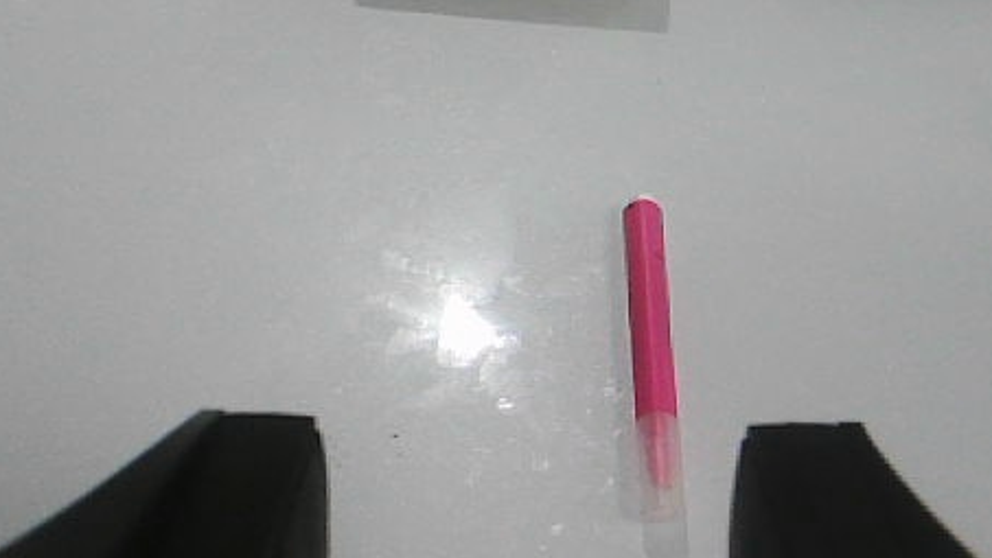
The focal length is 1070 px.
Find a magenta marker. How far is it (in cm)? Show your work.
Pixel: (649, 289)
Opposite edges: (642, 197), (663, 518)
Size in the image = √((663 - 642)² + (518 - 197)²) = 322 px
Physical size ≈ 12.4 cm
Distance from the camera = focal length × physical size / size in the image = 1070 × 12.4 / 322 = 41.2 cm
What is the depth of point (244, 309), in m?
0.420
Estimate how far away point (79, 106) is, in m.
0.481
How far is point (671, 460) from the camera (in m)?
0.379
